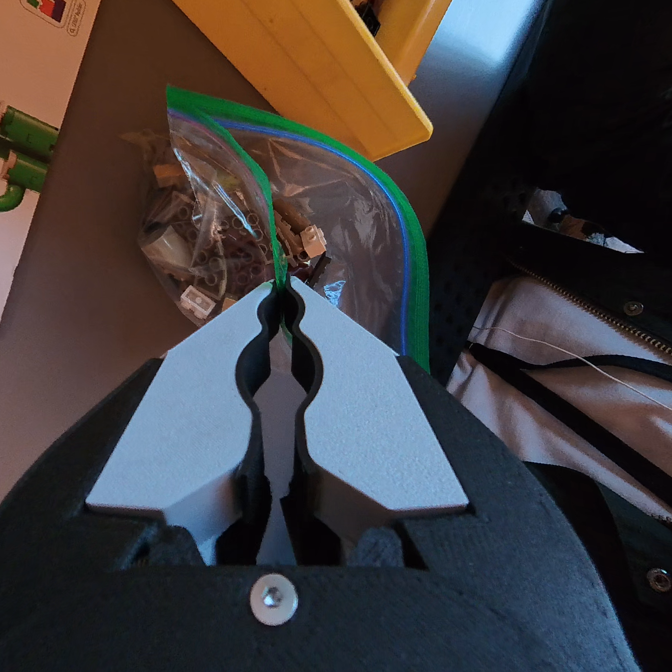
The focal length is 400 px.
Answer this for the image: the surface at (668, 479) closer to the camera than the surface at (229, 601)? No
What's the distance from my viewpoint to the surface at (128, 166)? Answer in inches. ~7.5 in
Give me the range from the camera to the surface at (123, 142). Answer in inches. ~7.3 in
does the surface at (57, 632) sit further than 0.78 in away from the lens Yes
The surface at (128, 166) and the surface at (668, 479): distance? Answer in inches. ~15.0 in
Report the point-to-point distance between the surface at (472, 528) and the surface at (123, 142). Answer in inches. ~8.5 in
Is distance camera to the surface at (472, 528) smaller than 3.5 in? Yes
